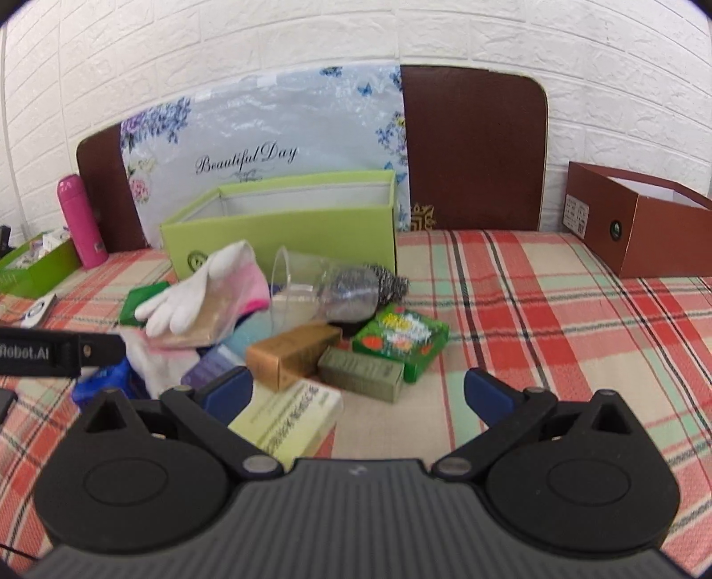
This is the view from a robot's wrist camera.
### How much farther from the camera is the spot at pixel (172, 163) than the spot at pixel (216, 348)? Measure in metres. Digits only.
0.224

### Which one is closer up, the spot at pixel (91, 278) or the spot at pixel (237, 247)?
spot at pixel (237, 247)

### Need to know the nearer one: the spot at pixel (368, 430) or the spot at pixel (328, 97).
spot at pixel (368, 430)

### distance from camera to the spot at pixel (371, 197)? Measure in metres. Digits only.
0.455

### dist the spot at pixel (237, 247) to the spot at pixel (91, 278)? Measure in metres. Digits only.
0.422

